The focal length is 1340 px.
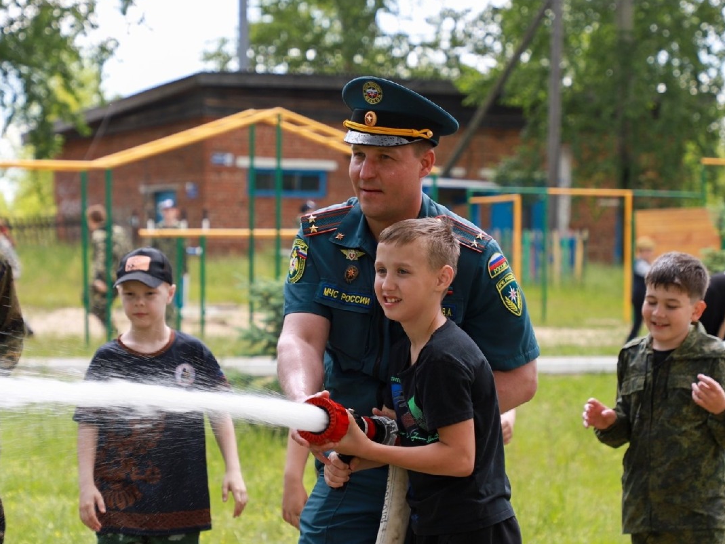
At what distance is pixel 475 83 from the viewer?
40.5 metres

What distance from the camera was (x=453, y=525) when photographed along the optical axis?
3.44 meters

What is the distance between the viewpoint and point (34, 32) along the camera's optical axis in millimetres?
28596

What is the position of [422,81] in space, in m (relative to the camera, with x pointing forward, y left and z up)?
(42.15, -1.87, 5.96)

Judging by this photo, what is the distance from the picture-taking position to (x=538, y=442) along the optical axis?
10562 millimetres

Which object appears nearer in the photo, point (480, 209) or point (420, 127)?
point (420, 127)

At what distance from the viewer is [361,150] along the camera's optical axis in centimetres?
377

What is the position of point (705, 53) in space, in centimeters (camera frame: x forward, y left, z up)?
(3702, -939, 596)

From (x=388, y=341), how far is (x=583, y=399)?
9.17m

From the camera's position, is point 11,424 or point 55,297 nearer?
point 11,424

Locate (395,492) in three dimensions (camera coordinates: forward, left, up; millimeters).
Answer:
(3475, -85, -573)

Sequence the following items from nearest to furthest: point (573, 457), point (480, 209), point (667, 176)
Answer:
point (573, 457), point (480, 209), point (667, 176)

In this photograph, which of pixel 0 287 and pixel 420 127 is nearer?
pixel 420 127

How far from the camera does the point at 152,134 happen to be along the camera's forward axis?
38253 mm

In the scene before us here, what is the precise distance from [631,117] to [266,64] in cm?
2357

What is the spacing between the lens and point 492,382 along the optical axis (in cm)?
347

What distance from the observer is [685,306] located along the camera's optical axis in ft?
16.3

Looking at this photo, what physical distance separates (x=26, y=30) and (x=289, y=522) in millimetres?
26813

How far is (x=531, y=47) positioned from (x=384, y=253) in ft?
118

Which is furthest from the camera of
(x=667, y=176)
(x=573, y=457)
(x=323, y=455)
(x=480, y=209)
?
(x=667, y=176)

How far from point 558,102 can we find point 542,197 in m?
4.63

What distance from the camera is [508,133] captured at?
133 feet

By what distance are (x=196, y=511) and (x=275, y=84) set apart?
101 feet
